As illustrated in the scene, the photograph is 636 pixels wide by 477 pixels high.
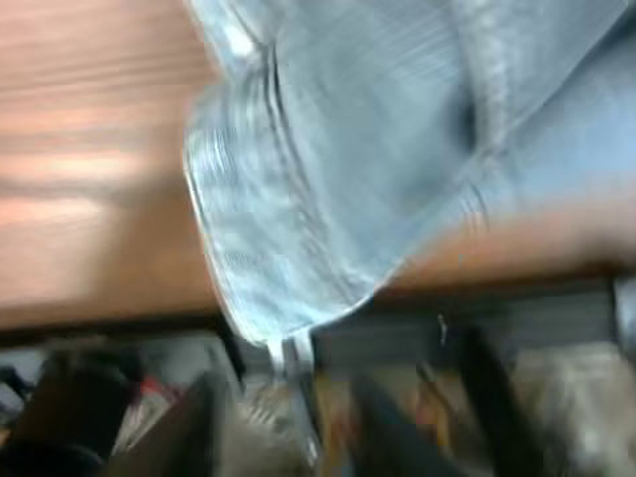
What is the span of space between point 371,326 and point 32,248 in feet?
0.688

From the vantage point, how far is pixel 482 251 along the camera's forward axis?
0.251 metres

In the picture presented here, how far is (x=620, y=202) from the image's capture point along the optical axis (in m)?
0.234

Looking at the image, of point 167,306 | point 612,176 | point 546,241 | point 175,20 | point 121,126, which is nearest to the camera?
point 175,20

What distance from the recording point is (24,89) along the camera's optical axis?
0.624 feet

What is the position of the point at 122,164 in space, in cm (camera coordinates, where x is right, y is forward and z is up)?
(-10.1, 21.5, 3.8)

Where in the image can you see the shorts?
[316, 172]

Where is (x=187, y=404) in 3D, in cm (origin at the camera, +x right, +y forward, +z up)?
(-2.3, 7.4, -2.9)

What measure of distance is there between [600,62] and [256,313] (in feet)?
0.627

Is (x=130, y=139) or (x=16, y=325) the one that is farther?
(x=16, y=325)

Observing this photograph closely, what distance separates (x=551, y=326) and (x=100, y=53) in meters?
0.285

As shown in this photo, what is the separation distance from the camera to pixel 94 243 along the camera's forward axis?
0.244 m

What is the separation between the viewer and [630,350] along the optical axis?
273 mm

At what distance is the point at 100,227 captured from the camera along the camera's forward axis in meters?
0.237

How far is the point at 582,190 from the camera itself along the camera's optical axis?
22.7 cm

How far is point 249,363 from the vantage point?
26.8 centimetres

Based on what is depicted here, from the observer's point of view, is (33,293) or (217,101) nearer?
(217,101)

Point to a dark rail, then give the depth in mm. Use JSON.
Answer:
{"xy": [528, 325], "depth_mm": 266}

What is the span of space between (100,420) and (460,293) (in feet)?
0.724
